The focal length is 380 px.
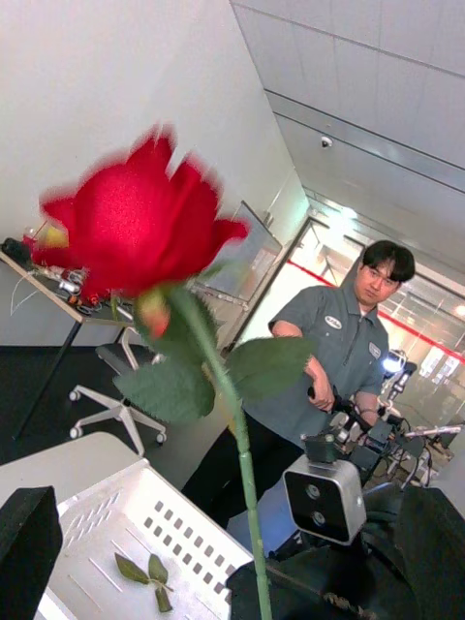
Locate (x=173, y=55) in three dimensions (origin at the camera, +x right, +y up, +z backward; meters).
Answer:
(-0.362, 1.630, -2.405)

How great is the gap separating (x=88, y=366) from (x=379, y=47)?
3038 mm

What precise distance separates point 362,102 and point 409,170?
852mm

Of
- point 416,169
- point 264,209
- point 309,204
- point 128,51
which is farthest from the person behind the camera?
point 309,204

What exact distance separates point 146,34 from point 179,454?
2.651 metres

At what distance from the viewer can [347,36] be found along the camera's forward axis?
2.280 meters

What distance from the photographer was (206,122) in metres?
2.993

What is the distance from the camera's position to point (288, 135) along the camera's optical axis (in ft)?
13.137

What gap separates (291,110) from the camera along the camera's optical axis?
3.509m

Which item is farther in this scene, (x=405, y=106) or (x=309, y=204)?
(x=309, y=204)

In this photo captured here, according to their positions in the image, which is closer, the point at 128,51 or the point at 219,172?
the point at 128,51

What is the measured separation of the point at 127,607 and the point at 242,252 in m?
4.139

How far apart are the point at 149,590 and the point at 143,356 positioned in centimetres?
189.7

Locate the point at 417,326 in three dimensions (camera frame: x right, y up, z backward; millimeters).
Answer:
(2522, -227, -5114)

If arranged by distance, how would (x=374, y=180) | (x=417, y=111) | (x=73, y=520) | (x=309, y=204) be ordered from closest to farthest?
(x=73, y=520)
(x=417, y=111)
(x=374, y=180)
(x=309, y=204)

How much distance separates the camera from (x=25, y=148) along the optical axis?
6.370 feet

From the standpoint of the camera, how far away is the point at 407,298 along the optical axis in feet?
17.364

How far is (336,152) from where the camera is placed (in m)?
3.772

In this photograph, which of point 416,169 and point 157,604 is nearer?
point 157,604

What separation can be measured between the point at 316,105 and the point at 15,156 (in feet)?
7.939

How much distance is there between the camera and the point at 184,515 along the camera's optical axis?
0.712 meters

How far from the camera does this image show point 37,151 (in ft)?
6.558

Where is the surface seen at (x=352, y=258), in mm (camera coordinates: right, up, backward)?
(1853, 795, -5787)
